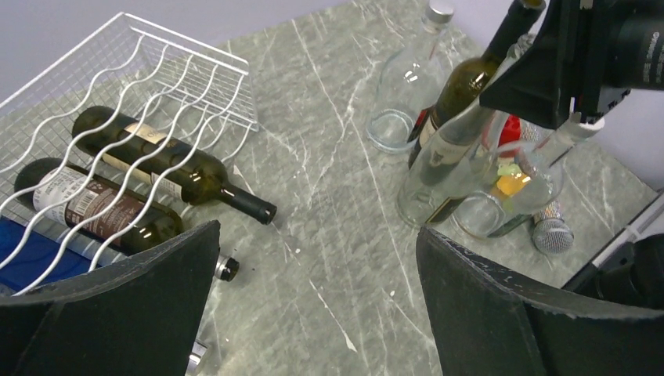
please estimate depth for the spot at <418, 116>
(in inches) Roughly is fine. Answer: 20 in
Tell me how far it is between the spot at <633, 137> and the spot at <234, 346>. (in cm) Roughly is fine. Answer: 76 cm
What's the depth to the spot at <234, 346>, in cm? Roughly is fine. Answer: 41 cm
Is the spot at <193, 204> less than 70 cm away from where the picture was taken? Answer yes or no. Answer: yes
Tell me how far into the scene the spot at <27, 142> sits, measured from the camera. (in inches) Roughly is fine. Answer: 21 in
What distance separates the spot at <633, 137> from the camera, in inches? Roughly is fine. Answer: 24 in
